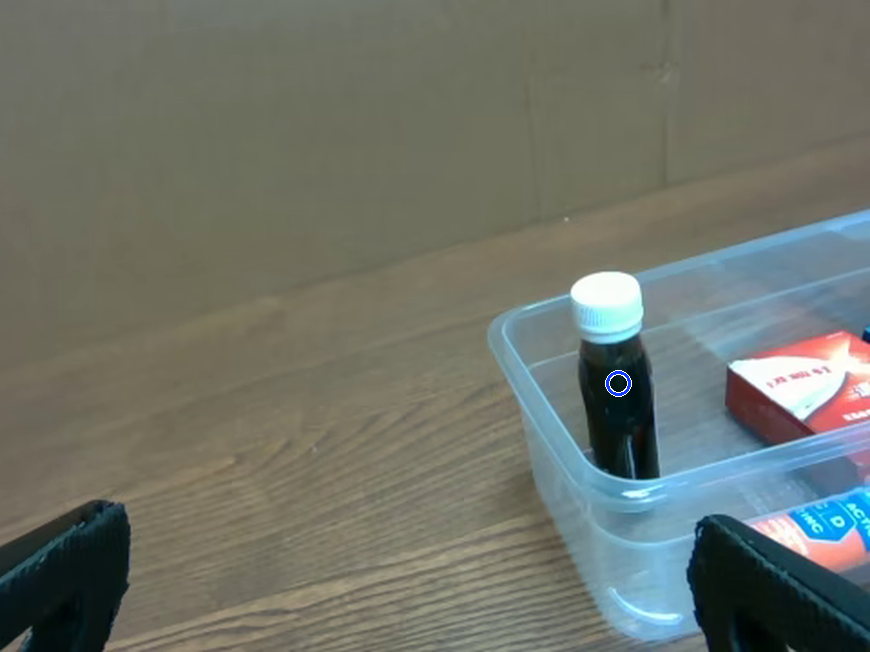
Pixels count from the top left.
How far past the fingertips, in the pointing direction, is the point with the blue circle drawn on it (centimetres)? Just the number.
15.3
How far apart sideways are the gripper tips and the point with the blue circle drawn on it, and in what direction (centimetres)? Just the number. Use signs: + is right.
9.3
